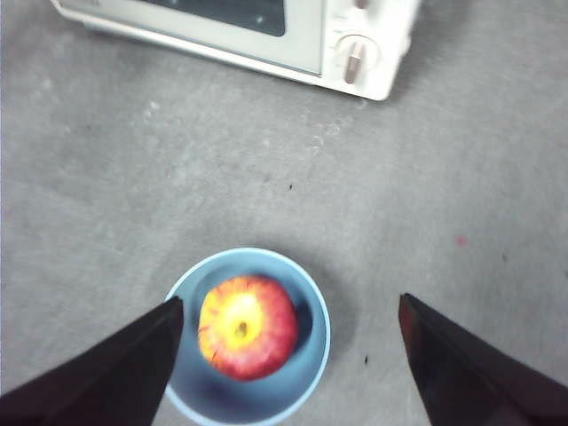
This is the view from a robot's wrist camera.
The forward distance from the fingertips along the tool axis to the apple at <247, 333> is 0.11 m.
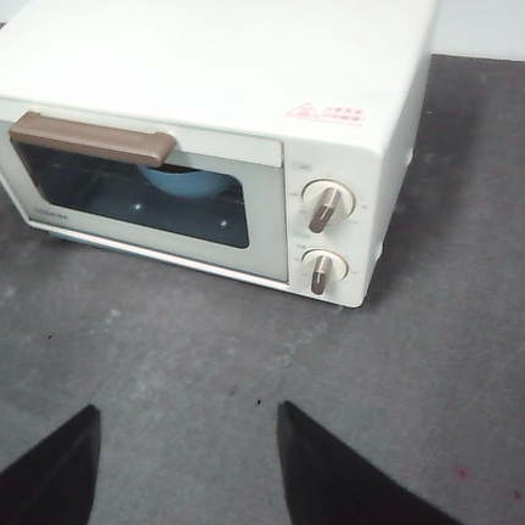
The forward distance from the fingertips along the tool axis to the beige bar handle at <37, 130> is 0.33 m.
